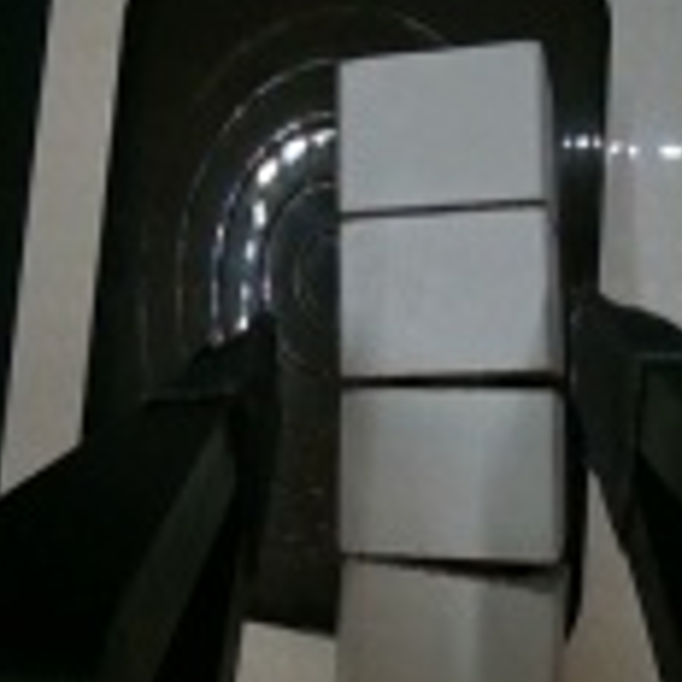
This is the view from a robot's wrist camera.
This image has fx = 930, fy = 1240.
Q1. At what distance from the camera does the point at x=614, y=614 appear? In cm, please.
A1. The camera is 17.3 cm from the point at x=614, y=614.

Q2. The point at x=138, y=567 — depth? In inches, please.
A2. Close to 3.3 in.

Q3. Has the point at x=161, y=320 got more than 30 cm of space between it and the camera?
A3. no

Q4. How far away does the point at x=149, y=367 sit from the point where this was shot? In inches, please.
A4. 8.5 in.

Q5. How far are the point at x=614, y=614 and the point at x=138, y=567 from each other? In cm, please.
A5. Just about 11.5 cm.

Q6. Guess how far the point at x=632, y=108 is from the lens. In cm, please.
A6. Somewhere near 18.5 cm.

